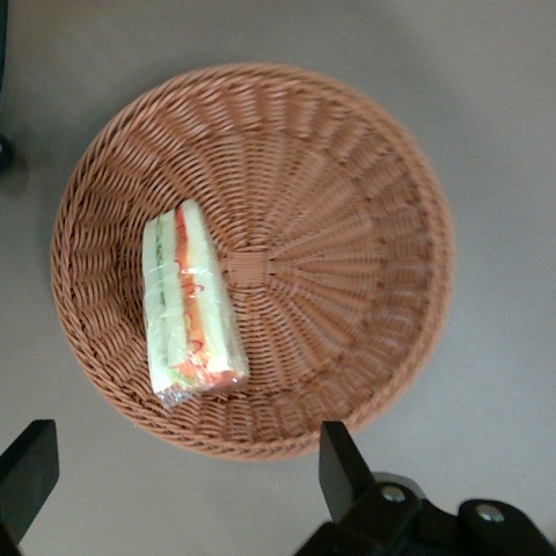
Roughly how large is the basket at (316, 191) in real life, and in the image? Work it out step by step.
Physical span ≈ 28.9 cm
Edges: (59, 209), (444, 313)
Span in the image = √((444 − 59)² + (313 − 209)²) = 399 px
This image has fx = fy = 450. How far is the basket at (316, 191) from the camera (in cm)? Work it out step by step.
Depth = focal length × physical span ÷ span in the image = 450 × 28.9 ÷ 399 = 32.6 cm
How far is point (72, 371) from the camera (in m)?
0.396
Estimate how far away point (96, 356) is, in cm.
34.5
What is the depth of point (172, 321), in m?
0.282
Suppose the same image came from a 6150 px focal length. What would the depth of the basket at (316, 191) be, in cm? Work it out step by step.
Depth = focal length × physical span ÷ span in the image = 6150 × 28.9 ÷ 399 = 445.5 cm
